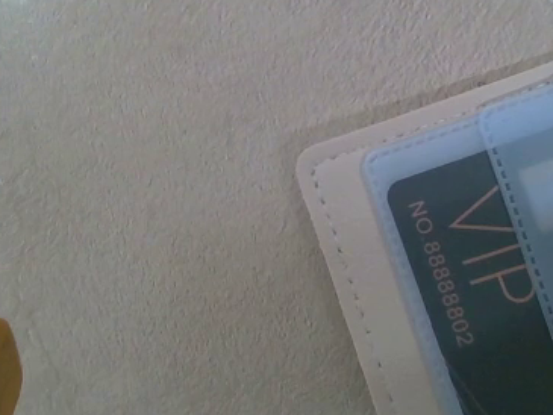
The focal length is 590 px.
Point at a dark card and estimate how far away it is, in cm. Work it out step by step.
Location: (450, 214)
Edges: (443, 353), (543, 318)
Apparent size = sqrt((543 - 443)^2 + (353 - 318)^2) = 106 px
Real size: about 1.9 cm
Depth = focal length * real size / apparent size = 590 * 1.9 / 106 = 10.6 cm
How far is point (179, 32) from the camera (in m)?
0.12
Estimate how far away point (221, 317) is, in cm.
11.8
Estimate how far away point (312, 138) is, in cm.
11.5
